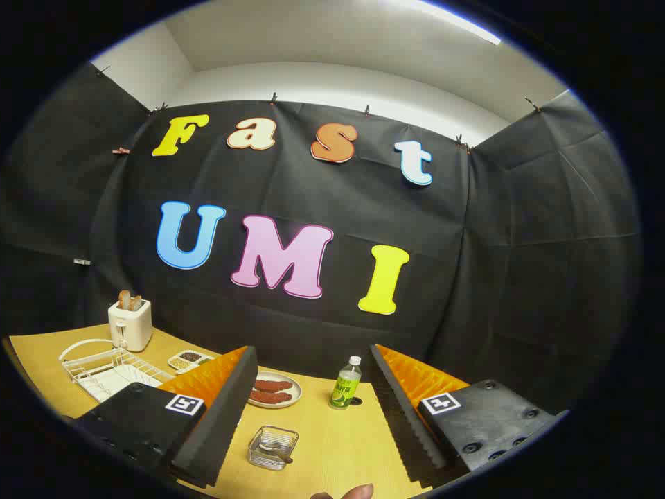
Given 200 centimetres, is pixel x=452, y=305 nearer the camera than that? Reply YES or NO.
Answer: YES
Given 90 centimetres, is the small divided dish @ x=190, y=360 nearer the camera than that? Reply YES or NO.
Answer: YES
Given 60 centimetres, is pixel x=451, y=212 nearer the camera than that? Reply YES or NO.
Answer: NO
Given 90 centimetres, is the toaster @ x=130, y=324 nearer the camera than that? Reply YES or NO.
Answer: YES
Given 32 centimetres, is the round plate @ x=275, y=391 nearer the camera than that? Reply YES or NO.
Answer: NO
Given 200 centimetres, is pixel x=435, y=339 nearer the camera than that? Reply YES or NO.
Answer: YES
